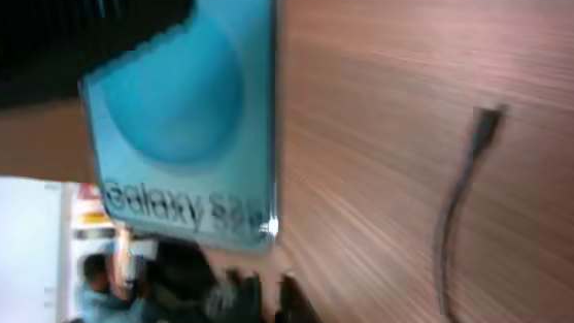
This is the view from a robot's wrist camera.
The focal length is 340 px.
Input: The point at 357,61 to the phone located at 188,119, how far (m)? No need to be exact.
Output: Straight line: 0.27 metres.
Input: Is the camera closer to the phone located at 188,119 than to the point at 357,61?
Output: yes
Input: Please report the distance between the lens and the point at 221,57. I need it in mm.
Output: About 92 millimetres.
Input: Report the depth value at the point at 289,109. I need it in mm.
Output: The point at 289,109 sits about 435 millimetres away.
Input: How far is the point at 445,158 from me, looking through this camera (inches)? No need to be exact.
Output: It's roughly 10 inches from the lens.
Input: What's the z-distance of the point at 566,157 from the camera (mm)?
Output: The point at 566,157 sits about 198 millimetres away.
